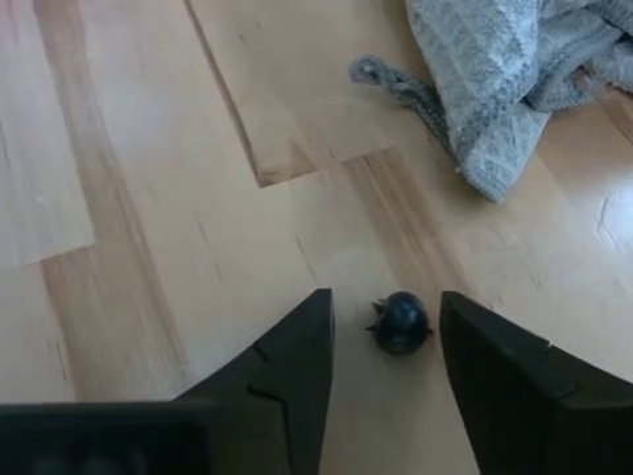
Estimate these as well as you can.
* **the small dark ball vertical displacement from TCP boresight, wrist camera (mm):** 5 down
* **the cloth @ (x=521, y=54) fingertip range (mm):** 66
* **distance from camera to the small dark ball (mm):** 109
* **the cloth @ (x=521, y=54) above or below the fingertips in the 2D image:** above
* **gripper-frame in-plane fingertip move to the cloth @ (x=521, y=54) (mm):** 26 right; 60 up
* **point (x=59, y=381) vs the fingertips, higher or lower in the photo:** lower
